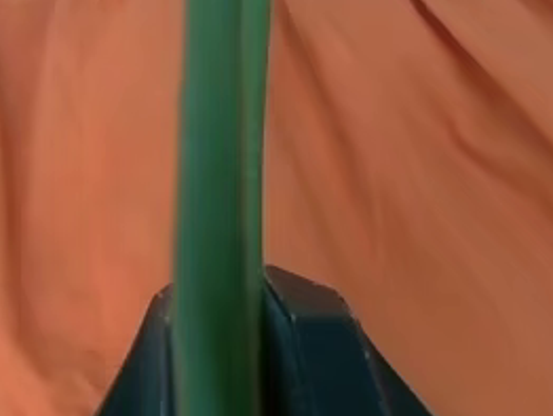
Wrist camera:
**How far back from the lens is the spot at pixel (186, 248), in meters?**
Its depth is about 0.078 m.

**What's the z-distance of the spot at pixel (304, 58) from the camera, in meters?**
Around 0.233 m.

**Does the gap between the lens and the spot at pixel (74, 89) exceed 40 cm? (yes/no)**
No

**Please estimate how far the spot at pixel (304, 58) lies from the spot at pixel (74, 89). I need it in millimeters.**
63 mm

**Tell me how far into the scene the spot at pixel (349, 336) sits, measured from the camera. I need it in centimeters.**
Depth: 7.4 cm.

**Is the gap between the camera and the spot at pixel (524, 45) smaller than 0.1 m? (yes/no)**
No

